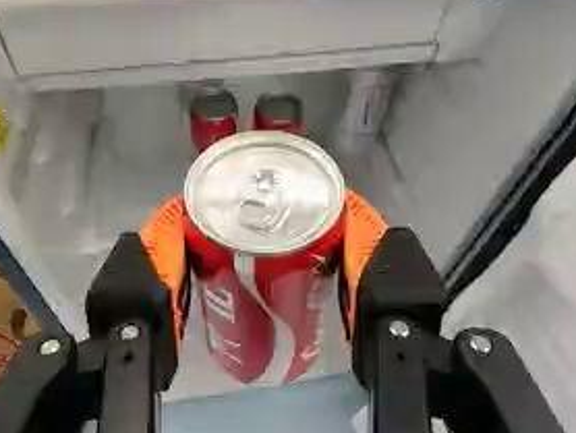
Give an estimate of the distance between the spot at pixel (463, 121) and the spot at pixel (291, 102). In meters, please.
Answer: 0.183
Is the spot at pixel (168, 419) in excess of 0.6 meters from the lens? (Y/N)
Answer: Y
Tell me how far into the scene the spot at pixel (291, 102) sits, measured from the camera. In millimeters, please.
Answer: 546
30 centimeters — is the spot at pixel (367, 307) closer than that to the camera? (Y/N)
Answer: Y
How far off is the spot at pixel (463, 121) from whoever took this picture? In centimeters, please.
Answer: 46.8
